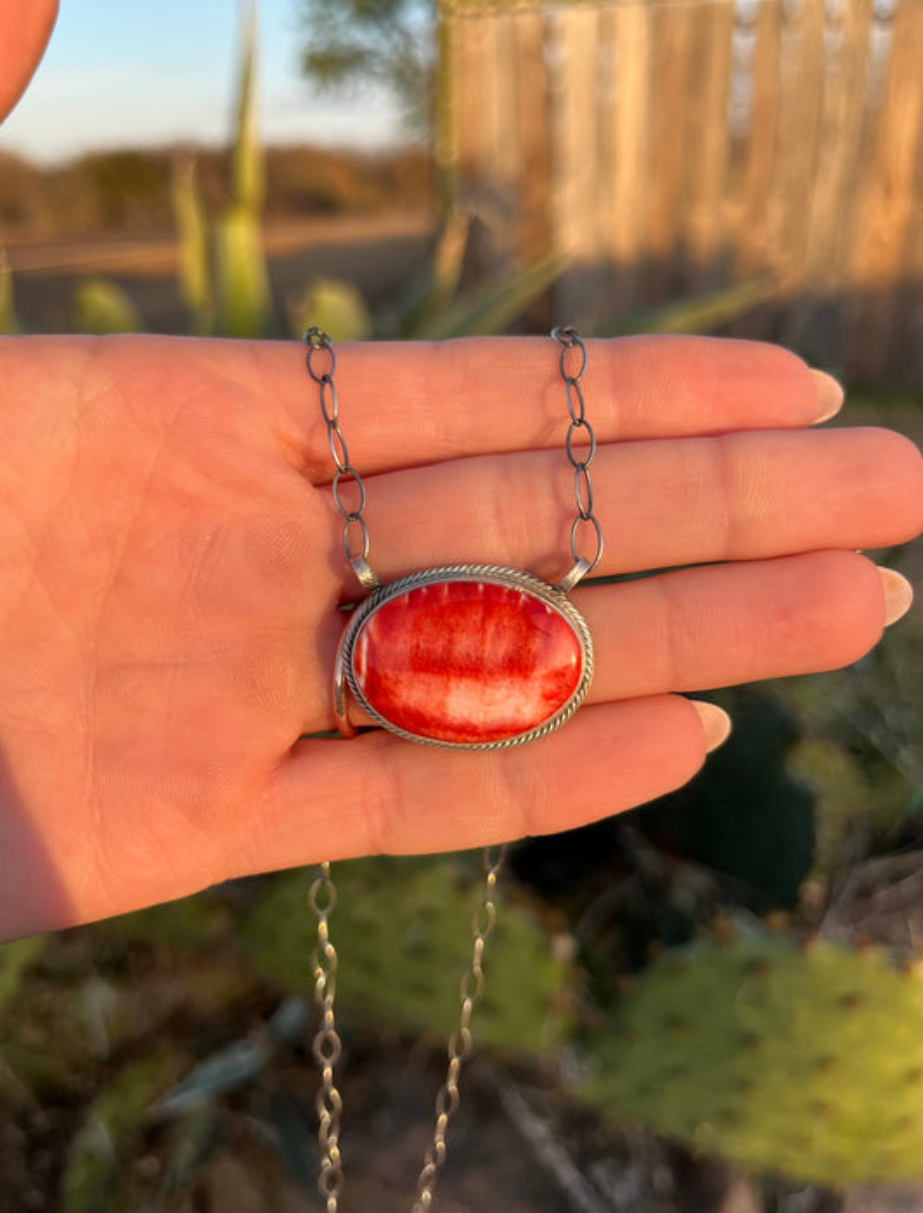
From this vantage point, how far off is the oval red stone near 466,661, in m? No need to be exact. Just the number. 0.20
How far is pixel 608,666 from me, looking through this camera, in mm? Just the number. 212
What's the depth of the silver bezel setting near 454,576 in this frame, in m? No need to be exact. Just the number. 0.21
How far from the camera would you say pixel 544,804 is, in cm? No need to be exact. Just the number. 21
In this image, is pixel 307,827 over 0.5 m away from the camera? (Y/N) N
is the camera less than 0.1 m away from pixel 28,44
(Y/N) N
